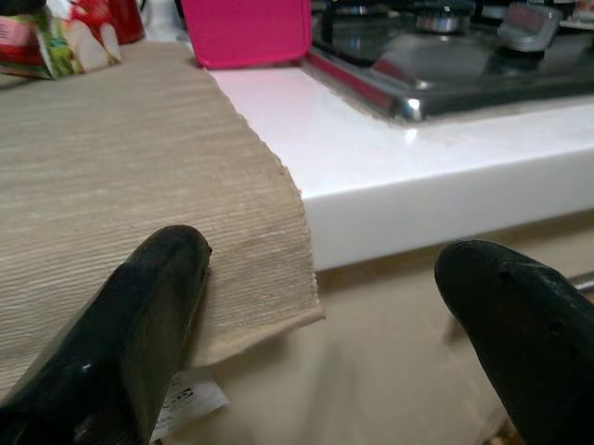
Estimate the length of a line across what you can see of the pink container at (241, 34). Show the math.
True span ≈ 9.0 cm
Opposite edges: (189, 34), (311, 34)
Span in pixels = 311 - 189 = 122 px
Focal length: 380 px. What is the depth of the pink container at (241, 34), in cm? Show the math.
Depth = focal length * true span / span in pixels = 380 * 9.0 / 122 = 28.0 cm
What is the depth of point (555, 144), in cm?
15.6
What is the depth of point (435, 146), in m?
0.152
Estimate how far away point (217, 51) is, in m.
0.280
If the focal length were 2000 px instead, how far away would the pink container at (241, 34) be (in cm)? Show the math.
Depth = focal length * true span / span in pixels = 2000 * 9.0 / 122 = 147.5 cm
